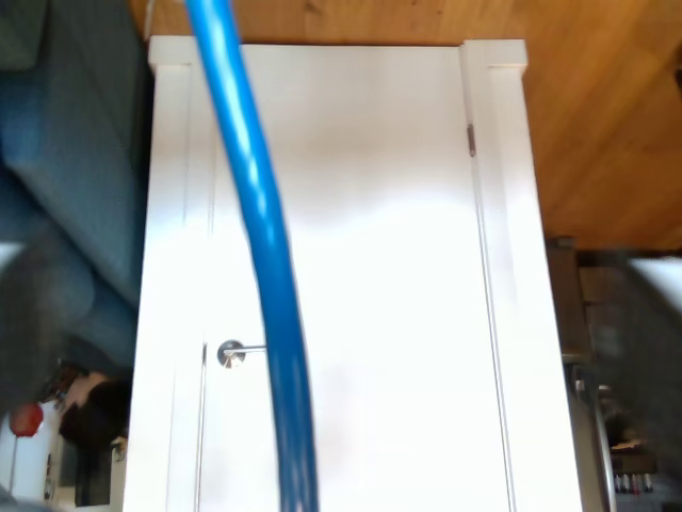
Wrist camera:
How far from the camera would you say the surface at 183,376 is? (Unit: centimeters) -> About 159.3cm.
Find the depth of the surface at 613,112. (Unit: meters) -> Around 2.298m.
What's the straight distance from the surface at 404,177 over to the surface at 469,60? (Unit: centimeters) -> Just about 43.6cm.
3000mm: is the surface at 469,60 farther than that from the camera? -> No.
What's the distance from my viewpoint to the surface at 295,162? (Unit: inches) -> 71.4in or so.
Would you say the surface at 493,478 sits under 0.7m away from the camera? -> No.
